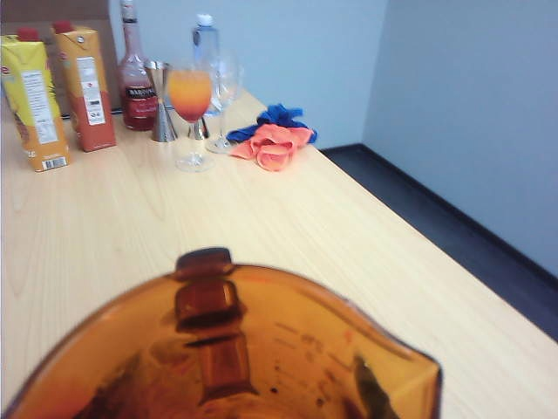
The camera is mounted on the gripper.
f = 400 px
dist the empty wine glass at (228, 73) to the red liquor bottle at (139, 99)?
Approximately 0.21m.
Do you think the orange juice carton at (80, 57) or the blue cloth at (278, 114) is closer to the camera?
That's the orange juice carton.
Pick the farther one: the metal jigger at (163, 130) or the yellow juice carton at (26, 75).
The metal jigger is farther.
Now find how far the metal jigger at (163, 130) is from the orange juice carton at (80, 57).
Somewhere around 0.21m.
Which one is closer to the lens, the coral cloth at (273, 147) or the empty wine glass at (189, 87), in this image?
The empty wine glass, I think.
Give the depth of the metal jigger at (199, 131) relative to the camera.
0.90m or so.
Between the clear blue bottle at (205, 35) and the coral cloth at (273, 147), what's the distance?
Roughly 0.31m.
